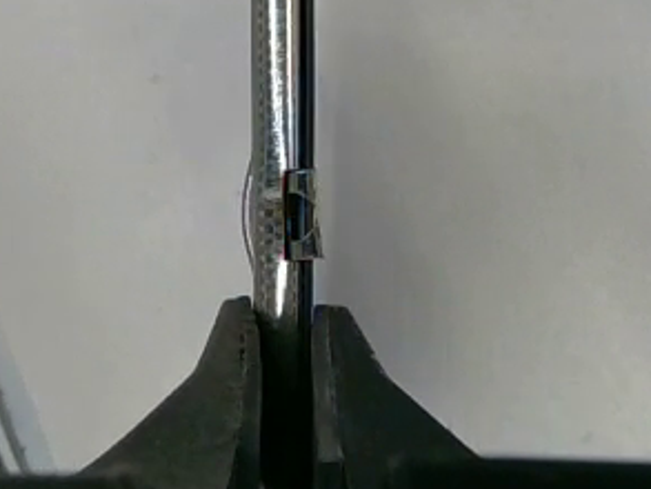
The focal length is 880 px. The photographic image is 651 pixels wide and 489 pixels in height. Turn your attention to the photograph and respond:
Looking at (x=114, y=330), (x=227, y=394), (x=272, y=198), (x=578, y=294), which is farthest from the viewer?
(x=114, y=330)

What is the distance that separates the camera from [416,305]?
0.464 m

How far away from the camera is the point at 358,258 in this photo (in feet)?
1.546

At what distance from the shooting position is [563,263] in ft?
1.487

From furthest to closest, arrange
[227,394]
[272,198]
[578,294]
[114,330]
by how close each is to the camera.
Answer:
[114,330], [578,294], [272,198], [227,394]

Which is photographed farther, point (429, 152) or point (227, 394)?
point (429, 152)

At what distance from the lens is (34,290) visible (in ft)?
1.646

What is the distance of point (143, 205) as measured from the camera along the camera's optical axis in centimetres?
49.5

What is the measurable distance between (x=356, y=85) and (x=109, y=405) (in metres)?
0.224

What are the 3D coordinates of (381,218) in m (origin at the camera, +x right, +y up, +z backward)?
(0.029, 0.014, -0.471)

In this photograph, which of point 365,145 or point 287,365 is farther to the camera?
point 365,145

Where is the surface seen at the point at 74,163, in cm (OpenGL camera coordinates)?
(-14.7, 4.8, -50.4)

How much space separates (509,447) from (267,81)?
0.356 meters

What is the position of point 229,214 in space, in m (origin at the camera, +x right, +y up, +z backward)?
(-0.053, 0.017, -0.485)

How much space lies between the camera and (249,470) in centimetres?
8.5

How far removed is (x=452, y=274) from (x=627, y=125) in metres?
0.119

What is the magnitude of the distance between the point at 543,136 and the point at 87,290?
265 millimetres

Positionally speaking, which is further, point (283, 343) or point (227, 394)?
point (283, 343)

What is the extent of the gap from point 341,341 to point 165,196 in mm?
384

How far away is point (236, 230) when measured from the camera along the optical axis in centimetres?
48.5

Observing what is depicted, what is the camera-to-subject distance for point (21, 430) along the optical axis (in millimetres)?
496

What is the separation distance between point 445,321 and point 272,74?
345 millimetres

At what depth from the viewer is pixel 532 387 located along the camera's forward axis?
1.480ft
